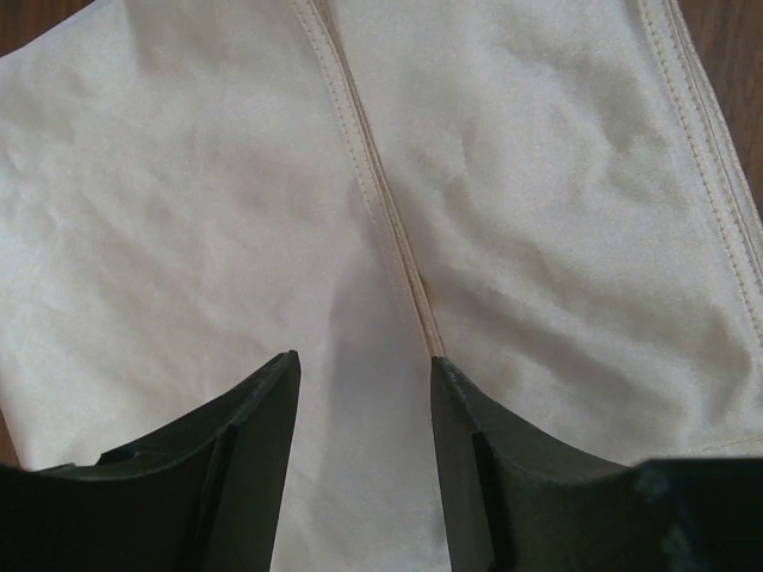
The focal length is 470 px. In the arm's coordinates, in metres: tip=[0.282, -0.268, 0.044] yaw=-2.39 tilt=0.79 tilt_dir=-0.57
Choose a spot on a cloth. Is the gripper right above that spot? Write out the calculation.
Cloth: pixel (496, 185)
Where the gripper would land: (383, 349)
Offset right in the image ≈ 0.040 m
Offset up in the image ≈ 0.059 m
Image right, in the arm's axes = (cos(yaw), sin(yaw)) = (cos(-2.39), sin(-2.39)) = (-0.731, -0.683)
Image up, in the arm's axes = (-sin(yaw), cos(yaw)) = (0.683, -0.731)
Move = offset right * image right + offset up * image up = 0.040 * (-0.731, -0.683) + 0.059 * (0.683, -0.731) = (0.011, -0.070) m
Goal = tip + move = (0.282, -0.268) + (0.011, -0.070) = (0.293, -0.338) m
Distance to move = sqrt(0.011^2 + (-0.070)^2) = 0.071 m
Lined up (within 0.02 m)? 0.071 >= 0.02, so no
